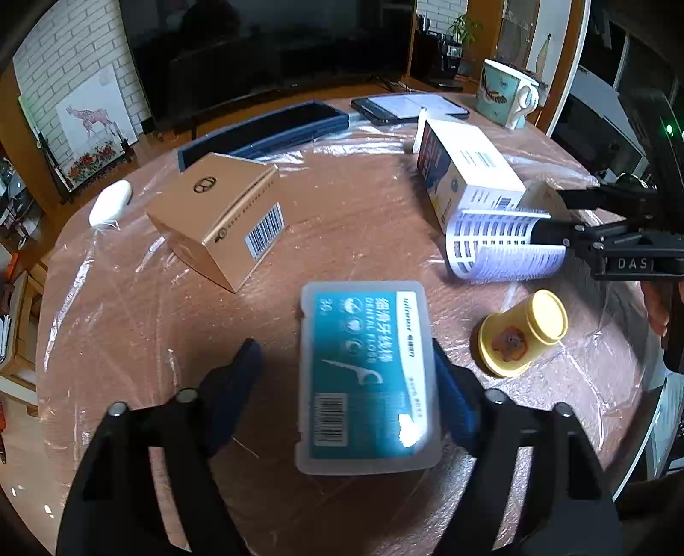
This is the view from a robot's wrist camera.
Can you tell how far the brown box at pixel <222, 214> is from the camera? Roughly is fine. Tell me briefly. Close to 107mm.
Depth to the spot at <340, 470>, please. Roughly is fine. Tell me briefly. I'd say 76mm.
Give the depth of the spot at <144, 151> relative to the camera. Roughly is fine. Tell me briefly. I'd say 836mm.
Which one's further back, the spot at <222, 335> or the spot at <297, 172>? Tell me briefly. I think the spot at <297, 172>.
